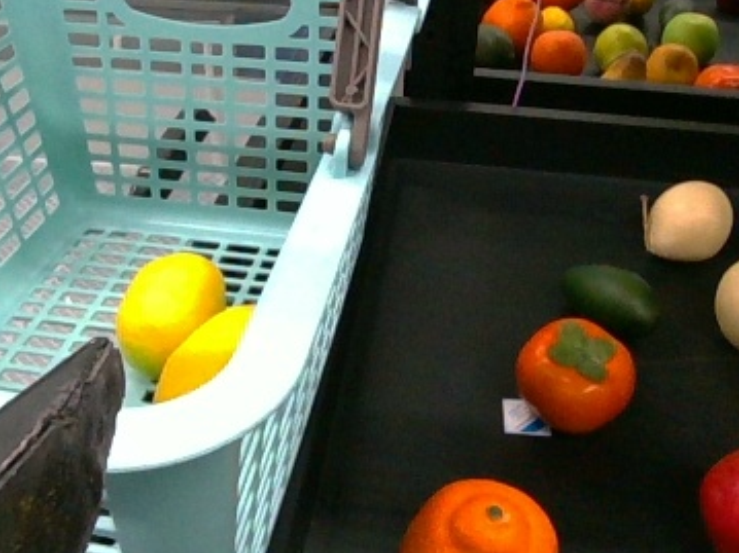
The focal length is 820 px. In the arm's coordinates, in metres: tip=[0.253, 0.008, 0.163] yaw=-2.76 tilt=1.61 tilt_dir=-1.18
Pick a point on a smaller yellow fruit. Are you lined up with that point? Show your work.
Smaller yellow fruit: at (204, 354)
Spot straight below the gripper: below the picture
Gap right in the picture ≈ -0.080 m
Gap up in the picture ≈ 0.214 m
Picture right, in the arm's axes = (cos(yaw), sin(yaw)) = (cos(-2.76), sin(-2.76)) = (-0.928, -0.372)
Picture up, in the arm's axes = (-sin(yaw), cos(yaw)) = (0.372, -0.928)
Move = gap right * picture right + gap up * picture up = -0.080 * (-0.928, -0.372) + 0.214 * (0.372, -0.928) = (0.154, -0.169) m
Target = tip + move = (0.253, 0.008) + (0.154, -0.169) = (0.407, -0.161) m
Length of the move = sqrt(0.154^2 + (-0.169)^2) = 0.229 m
Lined up (within 0.02 m)? 0.229 >= 0.02, so no
